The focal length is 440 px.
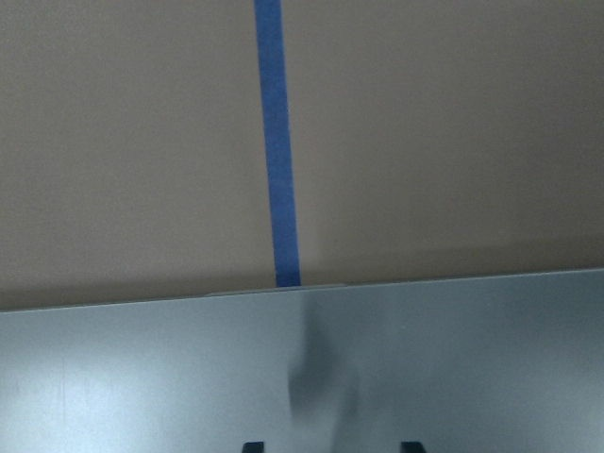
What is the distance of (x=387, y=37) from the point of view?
0.171 m

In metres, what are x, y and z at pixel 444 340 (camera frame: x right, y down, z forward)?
(0.057, 0.045, 0.177)

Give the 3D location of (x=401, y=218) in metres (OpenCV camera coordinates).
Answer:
(0.041, -0.004, 0.179)

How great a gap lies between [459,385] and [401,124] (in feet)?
0.357

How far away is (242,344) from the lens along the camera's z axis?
7.05 inches

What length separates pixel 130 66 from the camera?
17.4cm

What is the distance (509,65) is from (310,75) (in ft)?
0.256

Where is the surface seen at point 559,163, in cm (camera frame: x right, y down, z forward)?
(10.3, -2.6, 17.5)

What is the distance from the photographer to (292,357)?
0.179m

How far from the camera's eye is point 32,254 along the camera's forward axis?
18.4 centimetres

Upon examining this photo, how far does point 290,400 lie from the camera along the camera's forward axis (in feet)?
0.594

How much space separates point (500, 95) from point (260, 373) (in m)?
0.147

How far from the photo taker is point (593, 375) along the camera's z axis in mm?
177

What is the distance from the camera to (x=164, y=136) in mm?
177

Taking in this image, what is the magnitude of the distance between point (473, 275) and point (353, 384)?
0.218 ft

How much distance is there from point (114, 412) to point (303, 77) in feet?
0.519

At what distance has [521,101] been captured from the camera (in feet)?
0.566

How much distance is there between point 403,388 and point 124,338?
0.116 m
